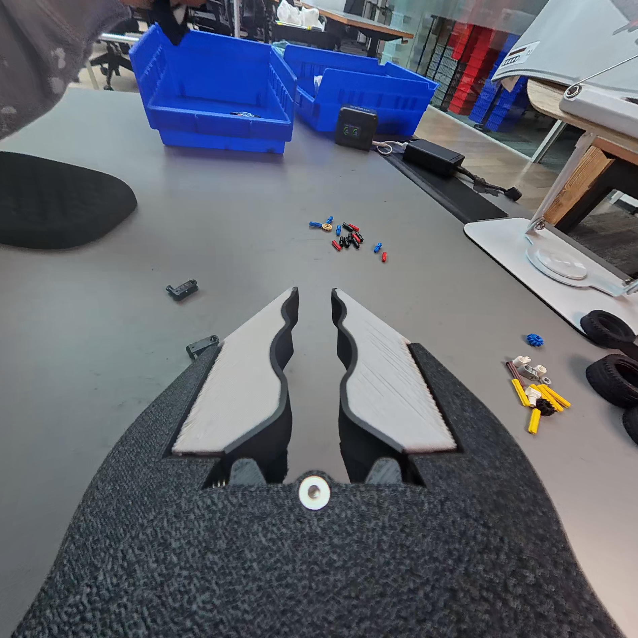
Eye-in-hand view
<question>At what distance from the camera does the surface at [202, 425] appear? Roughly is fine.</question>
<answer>Its depth is about 7 centimetres.</answer>
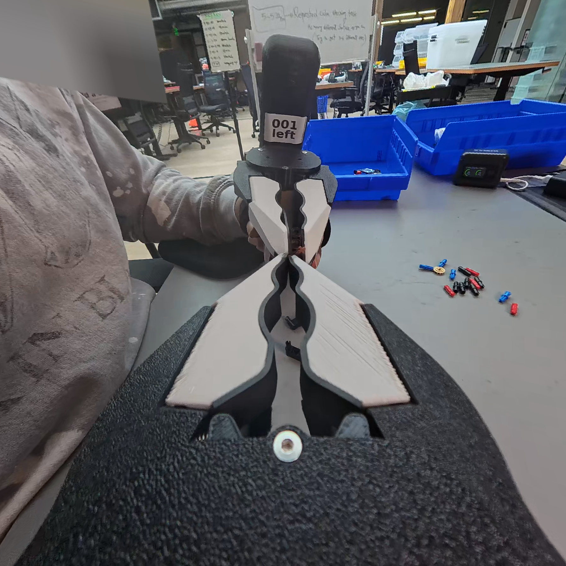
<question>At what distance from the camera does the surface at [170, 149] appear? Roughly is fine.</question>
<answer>Its depth is about 434 centimetres.</answer>
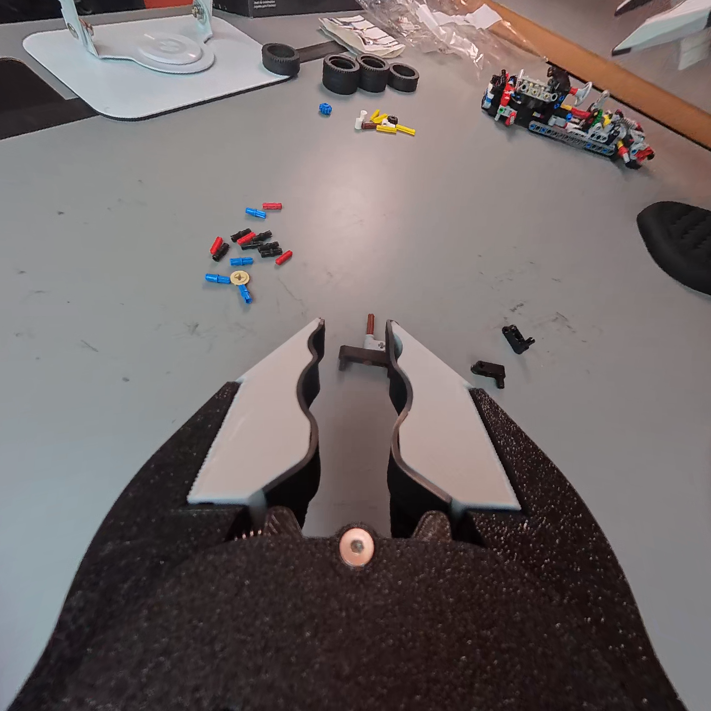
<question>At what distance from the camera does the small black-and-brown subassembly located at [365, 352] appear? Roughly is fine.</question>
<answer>Its depth is about 20 centimetres.</answer>
